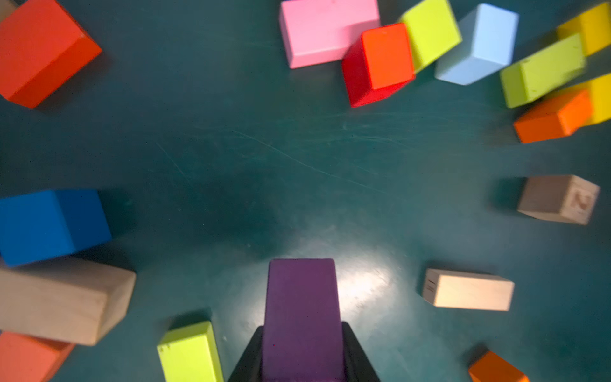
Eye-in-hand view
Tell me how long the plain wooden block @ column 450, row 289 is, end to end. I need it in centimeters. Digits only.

8

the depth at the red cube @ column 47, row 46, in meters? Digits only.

0.11

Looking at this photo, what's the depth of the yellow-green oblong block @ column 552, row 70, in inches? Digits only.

6

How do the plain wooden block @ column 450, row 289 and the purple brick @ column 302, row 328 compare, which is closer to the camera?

purple brick

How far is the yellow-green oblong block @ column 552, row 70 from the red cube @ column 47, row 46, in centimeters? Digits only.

32

